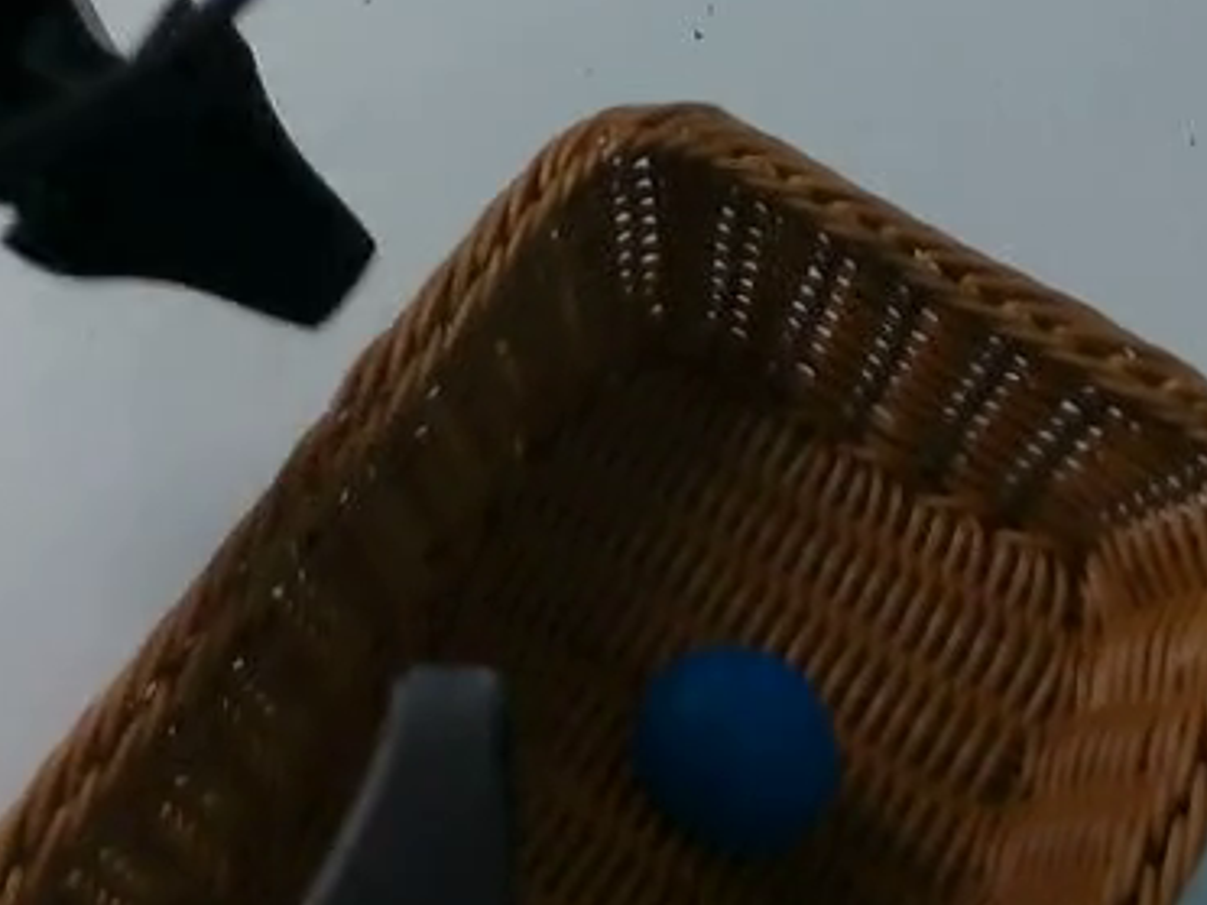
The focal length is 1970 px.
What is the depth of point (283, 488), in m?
0.448
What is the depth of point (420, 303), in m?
0.475
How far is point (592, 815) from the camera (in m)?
0.465
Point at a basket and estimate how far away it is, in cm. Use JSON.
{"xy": [1172, 420], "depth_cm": 45.3}
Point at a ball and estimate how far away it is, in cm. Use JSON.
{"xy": [738, 744], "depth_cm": 43.4}
